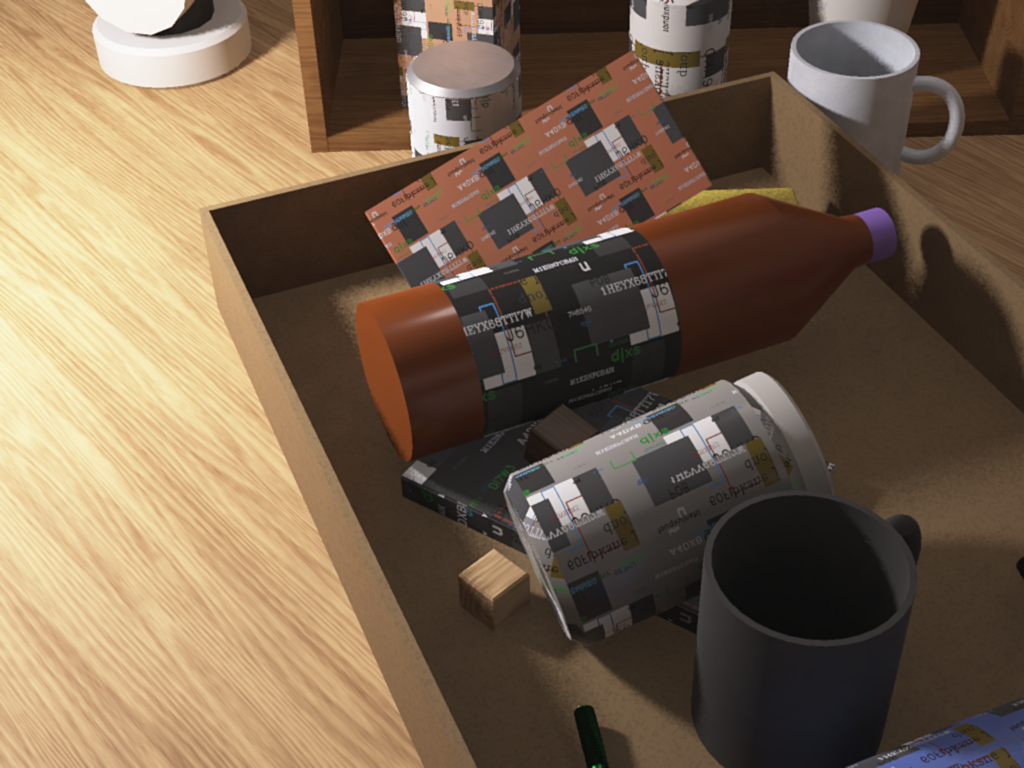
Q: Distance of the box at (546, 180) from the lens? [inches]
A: In camera coordinates, the box at (546, 180) has a depth of 33.5 inches.
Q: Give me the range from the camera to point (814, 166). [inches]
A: Looking through the camera, point (814, 166) is about 38.2 inches away.
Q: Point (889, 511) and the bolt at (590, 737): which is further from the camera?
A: Looking at point (889, 511) and the bolt at (590, 737), the one further back is point (889, 511).
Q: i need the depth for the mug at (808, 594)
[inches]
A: From where the picture was taken, the mug at (808, 594) is about 26.9 inches away.
